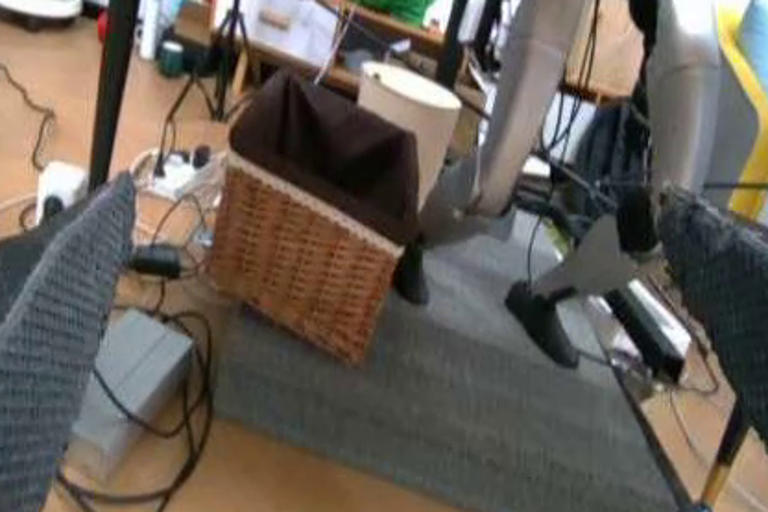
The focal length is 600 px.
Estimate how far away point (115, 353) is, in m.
0.967
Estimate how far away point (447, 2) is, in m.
2.465
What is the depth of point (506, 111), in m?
1.018
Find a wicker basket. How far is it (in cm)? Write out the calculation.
Position in the image: (290, 256)
Endpoints: (218, 216), (379, 306)
Size in pixels = √((379 − 218)² + (306 − 216)²) = 184 px
True size ≈ 29.1 cm
Depth = focal length × true size ÷ size in pixels = 600 × 29.1 ÷ 184 = 94.9 cm
